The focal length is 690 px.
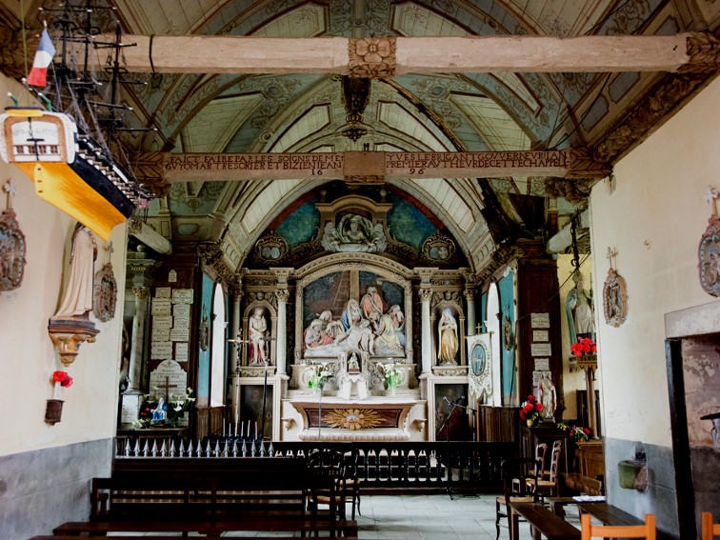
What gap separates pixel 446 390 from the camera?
52.3 ft

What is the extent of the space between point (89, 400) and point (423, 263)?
35.0 feet

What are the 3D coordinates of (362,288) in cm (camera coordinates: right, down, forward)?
(6, 44, 1672)

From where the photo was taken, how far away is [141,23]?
24.0ft

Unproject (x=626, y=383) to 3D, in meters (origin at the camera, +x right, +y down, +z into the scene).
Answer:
(2.81, 1.20, 7.23)

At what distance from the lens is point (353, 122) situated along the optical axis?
13.5 meters

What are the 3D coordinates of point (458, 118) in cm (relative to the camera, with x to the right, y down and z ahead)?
(167, -257, 1163)

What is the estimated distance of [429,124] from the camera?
43.3 ft

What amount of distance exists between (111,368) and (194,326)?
4935 mm

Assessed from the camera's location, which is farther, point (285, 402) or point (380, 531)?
point (285, 402)

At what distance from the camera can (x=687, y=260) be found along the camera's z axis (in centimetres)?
589

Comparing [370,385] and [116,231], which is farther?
[370,385]

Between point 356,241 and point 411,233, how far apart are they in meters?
1.42

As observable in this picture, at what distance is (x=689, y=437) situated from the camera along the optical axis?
6.00 metres

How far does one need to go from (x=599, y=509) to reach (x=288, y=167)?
487 centimetres

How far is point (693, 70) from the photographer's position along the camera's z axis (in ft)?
17.8

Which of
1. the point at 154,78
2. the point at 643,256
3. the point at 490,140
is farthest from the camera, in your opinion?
the point at 490,140

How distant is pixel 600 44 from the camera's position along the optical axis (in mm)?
5513

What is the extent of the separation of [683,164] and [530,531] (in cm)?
419

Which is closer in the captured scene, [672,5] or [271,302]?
[672,5]

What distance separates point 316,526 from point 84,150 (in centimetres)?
365

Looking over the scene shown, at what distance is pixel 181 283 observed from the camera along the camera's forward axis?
12.8 metres

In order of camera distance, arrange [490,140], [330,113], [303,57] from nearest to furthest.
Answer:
1. [303,57]
2. [490,140]
3. [330,113]
